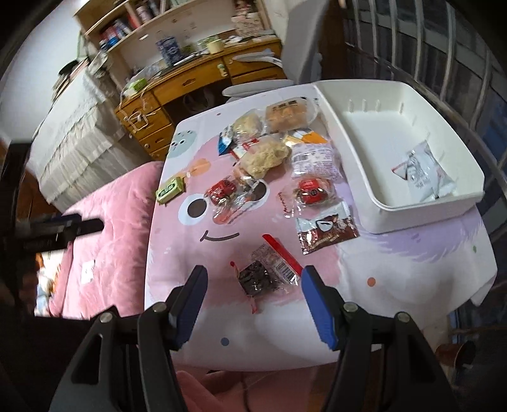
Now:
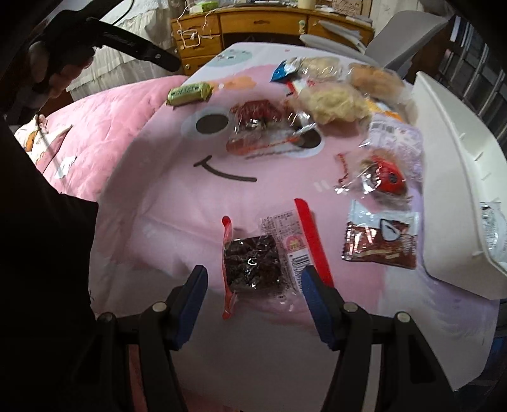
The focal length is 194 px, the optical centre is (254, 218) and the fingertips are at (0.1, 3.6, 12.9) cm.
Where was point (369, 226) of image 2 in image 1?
[310, 229]
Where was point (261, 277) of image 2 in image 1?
[262, 283]
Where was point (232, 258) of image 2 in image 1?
[243, 280]
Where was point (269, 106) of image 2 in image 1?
[226, 183]
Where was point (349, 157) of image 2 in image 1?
[286, 191]
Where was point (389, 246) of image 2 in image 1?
[329, 233]
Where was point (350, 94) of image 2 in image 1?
[270, 147]
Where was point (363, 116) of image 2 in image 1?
[286, 154]
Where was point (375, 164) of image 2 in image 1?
[300, 189]
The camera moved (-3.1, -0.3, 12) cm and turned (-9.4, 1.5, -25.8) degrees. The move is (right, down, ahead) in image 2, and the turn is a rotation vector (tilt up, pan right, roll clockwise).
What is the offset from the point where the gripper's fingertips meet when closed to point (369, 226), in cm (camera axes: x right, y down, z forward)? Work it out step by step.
In image 1: (310, 229)
Lens distortion: too large to triangulate
Depth by eye ≈ 14.3 cm
Right of the camera ≈ 9.7 cm
Down from the camera ≈ 0.6 cm
Offset = (right, down, depth) − fingertips = (9.7, 0.6, 14.3) − (0.1, 3.6, 12.9) = (9.6, -3.0, 1.4) cm
Between the fingers? no
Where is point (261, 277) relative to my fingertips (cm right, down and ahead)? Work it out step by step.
In image 1: (262, 283)
Lens distortion: small
Without the rotation = (262, 283) rotated by (9.4, -1.5, 25.8) degrees = (236, 246)
Parallax in y = 246 − 277 = -31 px
Pixels from centre = 246 − 218 = 28 px
Depth = (focal length × move down − pixels from centre × move ahead) / parallax = (194 × (-0.3) − 28 × 12) / (-31) = (-58.2 − 336) / (-31) = -394.2 / (-31) = 12.7 cm
Right of the camera = (x − centre x) × depth / focal length = (261 − 254) × 12.7 / 194 = 0.5 cm
Down from the camera = (y − centre y) × depth / focal length = (277 − 218) × 12.7 / 194 = 3.9 cm
Offset = (right, down, depth) − fingertips = (0.5, 3.9, 12.7) − (0.1, 3.6, 12.9) = (0.4, 0.3, -0.2) cm
Between the fingers? yes
